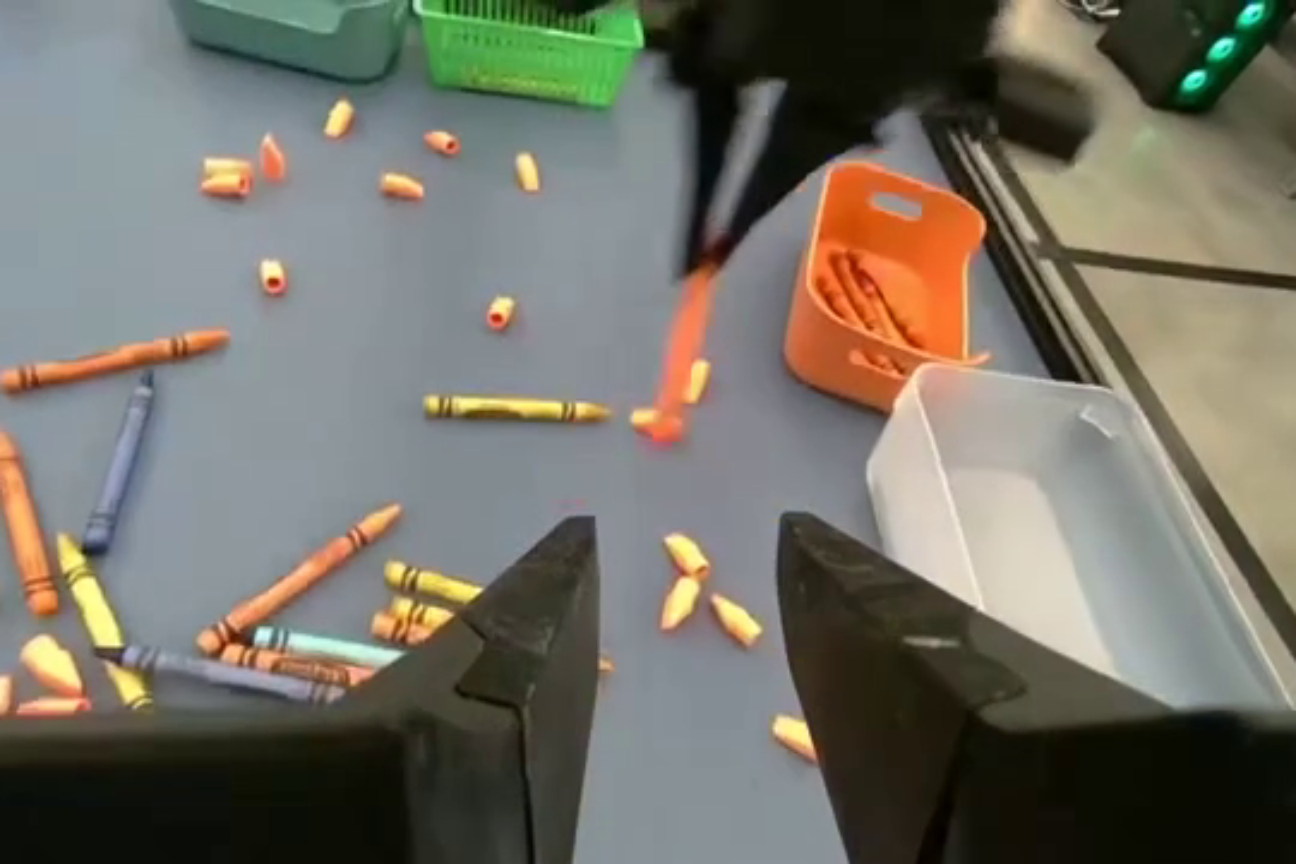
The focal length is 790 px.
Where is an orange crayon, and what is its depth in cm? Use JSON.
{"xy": [334, 553], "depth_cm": 32.1}
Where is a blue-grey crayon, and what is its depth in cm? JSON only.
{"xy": [138, 411], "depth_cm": 34.1}
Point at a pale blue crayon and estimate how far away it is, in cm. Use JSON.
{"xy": [270, 637], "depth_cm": 29.6}
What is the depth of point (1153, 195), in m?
2.395
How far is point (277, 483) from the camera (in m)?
0.340
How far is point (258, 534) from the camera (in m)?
0.325
